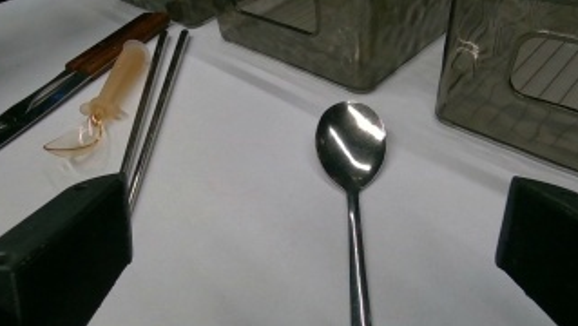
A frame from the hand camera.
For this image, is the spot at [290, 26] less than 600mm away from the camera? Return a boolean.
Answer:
True
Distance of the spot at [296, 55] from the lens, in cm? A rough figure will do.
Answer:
27cm
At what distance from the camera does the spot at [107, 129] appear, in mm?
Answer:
253mm
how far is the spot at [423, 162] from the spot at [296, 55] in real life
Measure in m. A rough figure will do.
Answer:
0.12m
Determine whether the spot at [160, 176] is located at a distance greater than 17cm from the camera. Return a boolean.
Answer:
True
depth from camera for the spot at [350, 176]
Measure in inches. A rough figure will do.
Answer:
8in
